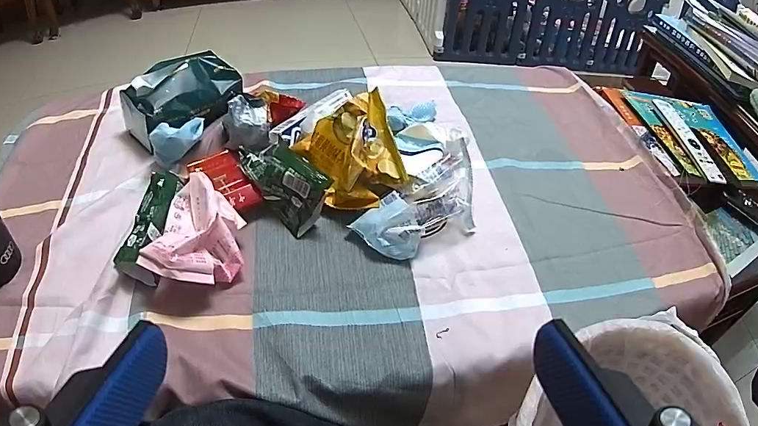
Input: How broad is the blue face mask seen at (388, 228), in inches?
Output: 2.4 inches.
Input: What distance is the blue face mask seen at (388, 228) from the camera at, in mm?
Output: 454 millimetres.
